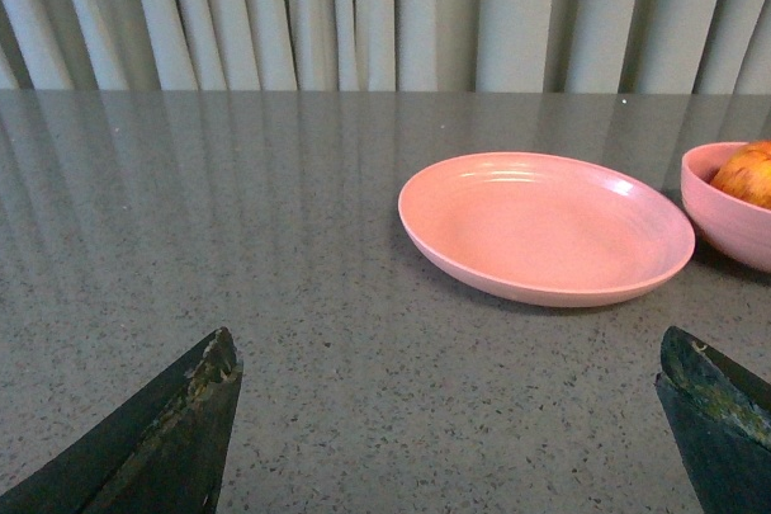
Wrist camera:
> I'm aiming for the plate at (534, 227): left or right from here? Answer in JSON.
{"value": "right"}
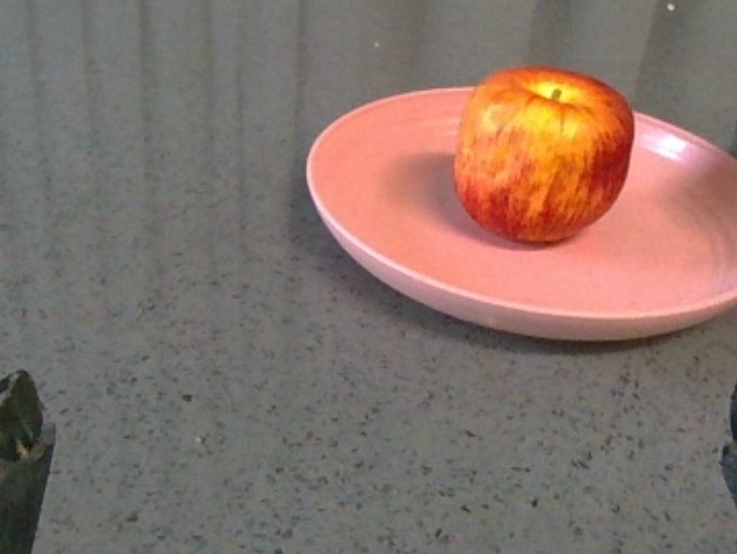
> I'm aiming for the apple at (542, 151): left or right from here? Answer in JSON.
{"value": "right"}
